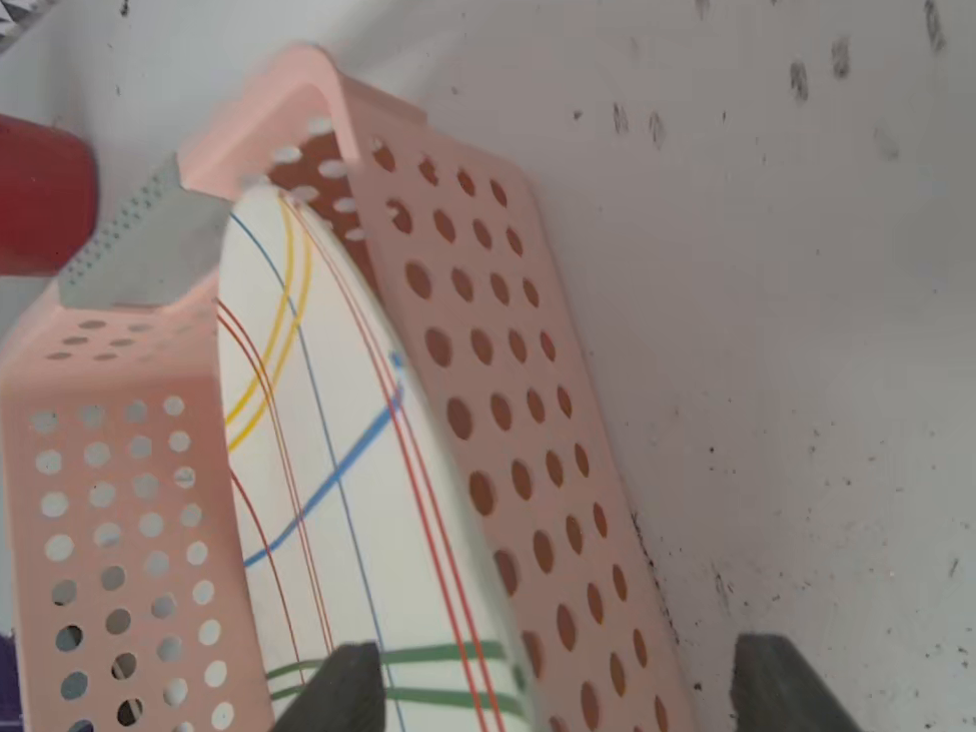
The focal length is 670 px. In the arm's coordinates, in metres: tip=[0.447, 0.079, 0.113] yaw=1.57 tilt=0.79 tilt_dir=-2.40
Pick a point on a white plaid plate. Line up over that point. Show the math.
White plaid plate: at (338, 484)
Going straight down, the gripper lands at: (506, 657)
Error right in the image ~ -0.061 m
Error up in the image ~ 0.012 m
Image right, in the arm's axes = (cos(yaw), sin(yaw)) = (cos(1.57), sin(1.57)) = (0.001, 1.000)
Image up, in the arm's axes = (-sin(yaw), cos(yaw)) = (-1.000, 0.001)
Move = error right * image right + error up * image up = -0.061 * (0.001, 1.000) + 0.012 * (-1.000, 0.001) = (-0.012, -0.061) m
Target = tip + move = (0.447, 0.079) + (-0.012, -0.061) = (0.435, 0.018) m
Distance to move = sqrt((-0.012)**2 + (-0.061)**2) = 0.062 m
Already lined up (within 0.02 m)? 0.062 >= 0.02, so no
